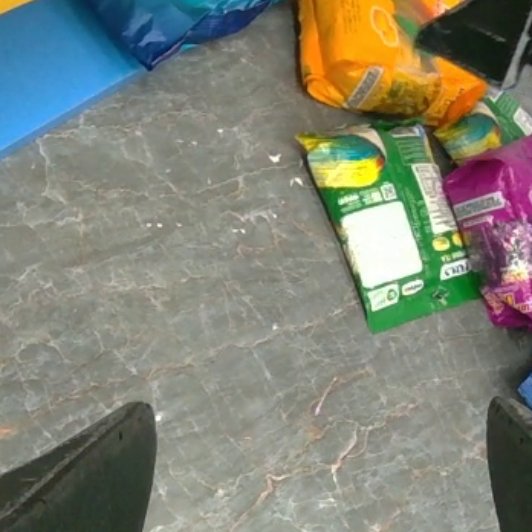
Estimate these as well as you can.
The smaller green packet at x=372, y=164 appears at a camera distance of 51.4 centimetres.
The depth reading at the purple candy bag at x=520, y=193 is 51.7 centimetres.
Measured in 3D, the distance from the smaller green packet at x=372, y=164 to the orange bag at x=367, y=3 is 13.3 centimetres.
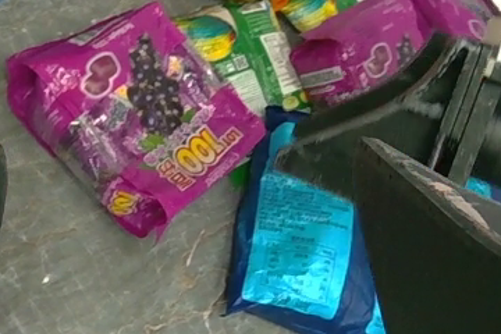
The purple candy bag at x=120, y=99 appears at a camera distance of 43.7 centimetres.
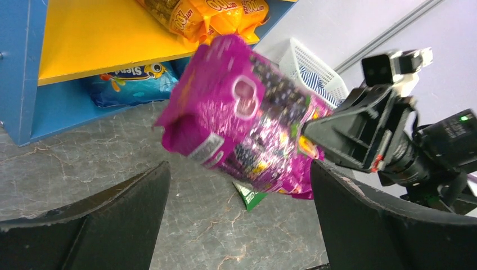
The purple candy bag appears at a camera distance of 20.2 centimetres.
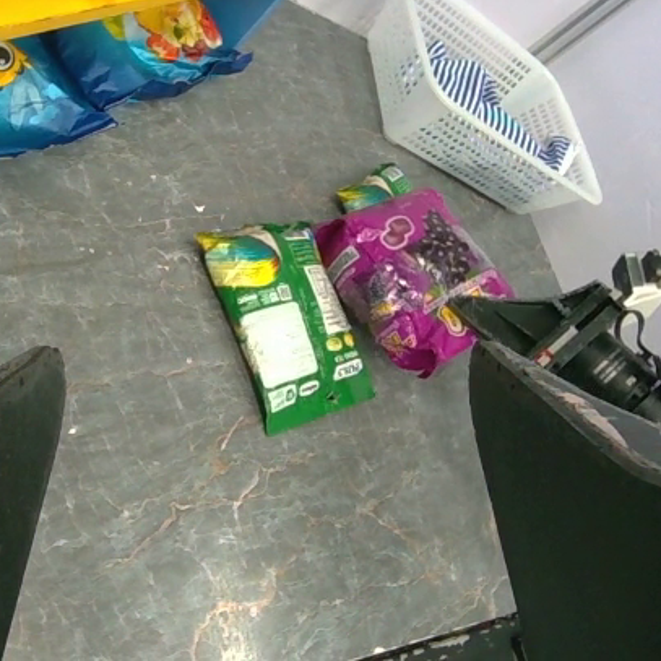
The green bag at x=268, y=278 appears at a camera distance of 55.3 centimetres.
